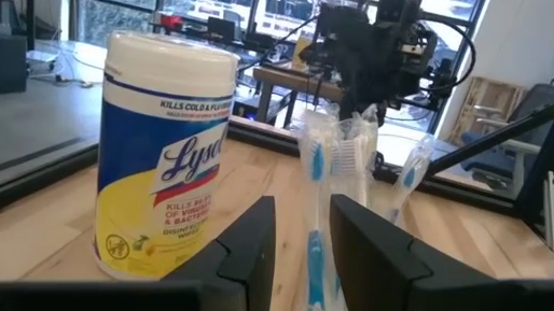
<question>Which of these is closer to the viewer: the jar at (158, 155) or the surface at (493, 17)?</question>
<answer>The jar at (158, 155).</answer>
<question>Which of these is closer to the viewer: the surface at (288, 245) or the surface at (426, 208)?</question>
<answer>The surface at (288, 245).</answer>
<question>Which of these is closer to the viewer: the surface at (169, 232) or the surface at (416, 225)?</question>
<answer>The surface at (169, 232).</answer>
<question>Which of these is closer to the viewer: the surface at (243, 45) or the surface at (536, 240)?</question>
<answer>The surface at (536, 240).</answer>
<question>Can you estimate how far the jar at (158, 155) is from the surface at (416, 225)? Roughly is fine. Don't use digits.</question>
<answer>Seventeen inches.</answer>
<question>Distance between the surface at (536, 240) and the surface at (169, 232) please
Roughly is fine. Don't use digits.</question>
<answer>Twenty-five inches.</answer>
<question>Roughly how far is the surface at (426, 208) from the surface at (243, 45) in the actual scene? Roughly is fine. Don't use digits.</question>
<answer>One hundred forty-six inches.</answer>
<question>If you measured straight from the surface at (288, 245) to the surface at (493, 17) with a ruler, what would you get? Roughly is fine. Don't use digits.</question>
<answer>One hundred sixty-seven inches.</answer>
